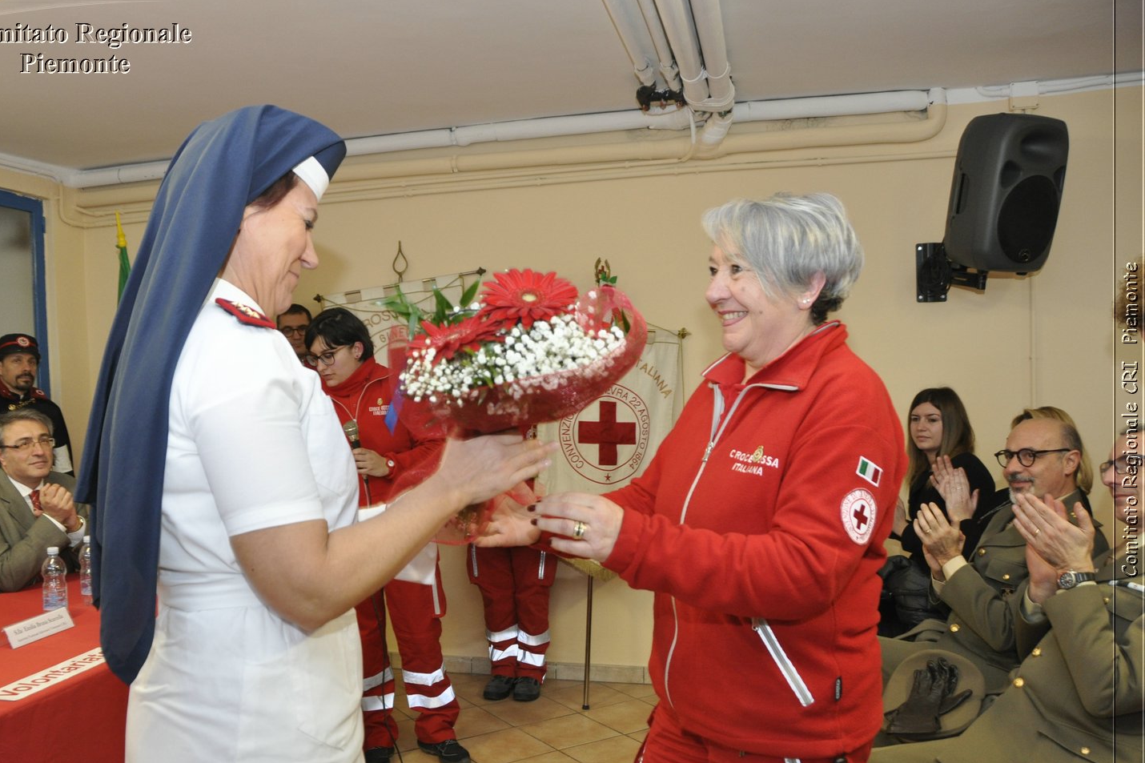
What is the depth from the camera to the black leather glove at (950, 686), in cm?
279.5
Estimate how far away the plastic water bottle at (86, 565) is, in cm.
311.3
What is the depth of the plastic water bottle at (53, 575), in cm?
293.4
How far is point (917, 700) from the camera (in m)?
2.797
